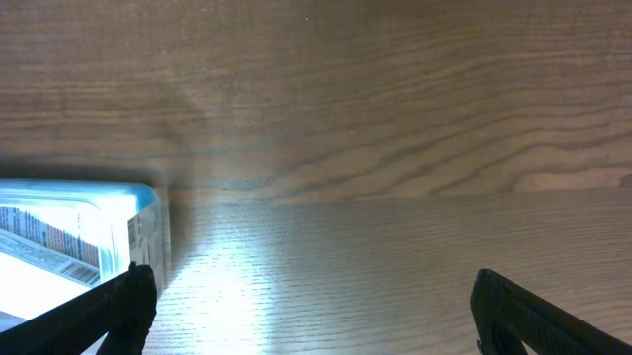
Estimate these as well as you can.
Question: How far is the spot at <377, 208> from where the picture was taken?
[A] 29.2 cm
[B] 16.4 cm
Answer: A

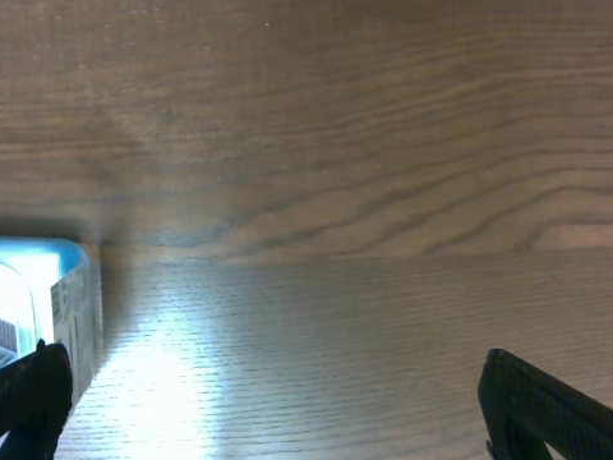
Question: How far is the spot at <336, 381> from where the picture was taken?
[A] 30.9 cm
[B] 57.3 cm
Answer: A

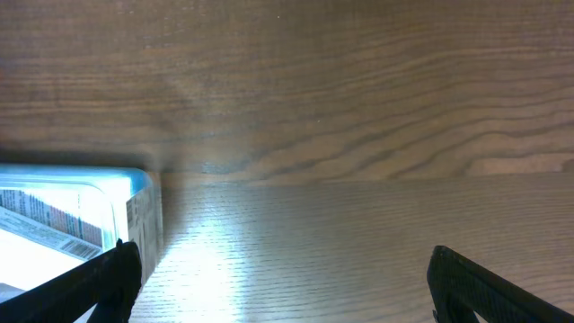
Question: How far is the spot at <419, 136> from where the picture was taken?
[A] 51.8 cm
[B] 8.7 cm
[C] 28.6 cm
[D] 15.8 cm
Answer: C

